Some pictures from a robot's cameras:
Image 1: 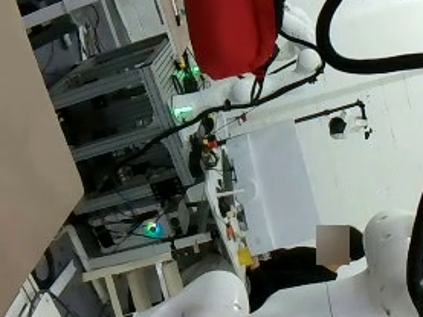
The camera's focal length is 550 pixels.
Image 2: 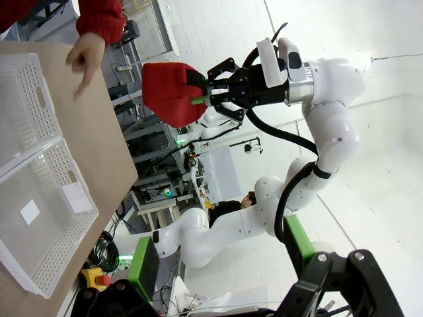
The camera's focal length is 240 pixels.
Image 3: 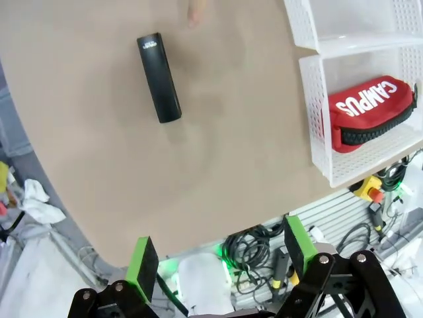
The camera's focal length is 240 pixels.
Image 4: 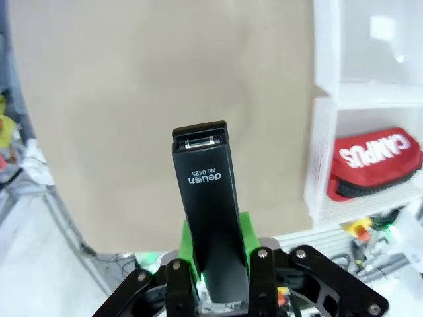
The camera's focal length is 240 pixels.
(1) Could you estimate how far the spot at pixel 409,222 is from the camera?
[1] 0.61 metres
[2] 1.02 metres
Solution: [1]
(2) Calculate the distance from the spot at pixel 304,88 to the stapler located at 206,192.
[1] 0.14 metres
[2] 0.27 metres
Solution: [2]
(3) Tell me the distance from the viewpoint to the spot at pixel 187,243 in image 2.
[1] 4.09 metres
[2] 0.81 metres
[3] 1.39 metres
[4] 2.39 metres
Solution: [2]
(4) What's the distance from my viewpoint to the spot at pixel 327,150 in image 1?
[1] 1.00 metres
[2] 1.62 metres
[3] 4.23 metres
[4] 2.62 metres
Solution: [3]
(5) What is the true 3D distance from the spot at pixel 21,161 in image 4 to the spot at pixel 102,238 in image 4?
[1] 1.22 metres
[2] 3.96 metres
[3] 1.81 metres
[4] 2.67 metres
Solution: [1]
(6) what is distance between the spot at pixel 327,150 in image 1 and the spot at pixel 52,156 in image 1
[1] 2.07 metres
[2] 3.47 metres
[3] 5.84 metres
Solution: [2]
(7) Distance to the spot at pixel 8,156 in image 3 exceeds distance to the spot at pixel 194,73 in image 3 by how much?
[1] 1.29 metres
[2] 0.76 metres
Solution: [2]
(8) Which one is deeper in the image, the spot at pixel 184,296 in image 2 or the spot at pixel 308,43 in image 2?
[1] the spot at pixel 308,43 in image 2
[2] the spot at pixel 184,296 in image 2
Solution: [1]
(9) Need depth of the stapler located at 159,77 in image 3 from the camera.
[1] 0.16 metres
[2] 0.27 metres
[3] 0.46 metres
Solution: [2]
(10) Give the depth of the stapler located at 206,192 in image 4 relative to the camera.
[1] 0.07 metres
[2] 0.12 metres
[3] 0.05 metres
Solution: [2]
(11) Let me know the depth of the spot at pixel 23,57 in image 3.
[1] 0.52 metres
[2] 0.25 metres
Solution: [2]
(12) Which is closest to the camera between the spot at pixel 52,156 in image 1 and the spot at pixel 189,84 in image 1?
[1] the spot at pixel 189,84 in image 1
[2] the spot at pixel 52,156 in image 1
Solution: [2]
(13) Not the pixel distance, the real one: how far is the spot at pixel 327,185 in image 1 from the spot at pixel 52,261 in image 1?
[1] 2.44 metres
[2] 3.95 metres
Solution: [1]
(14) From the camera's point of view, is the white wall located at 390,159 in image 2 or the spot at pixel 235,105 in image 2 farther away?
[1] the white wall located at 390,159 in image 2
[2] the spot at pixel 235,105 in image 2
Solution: [1]
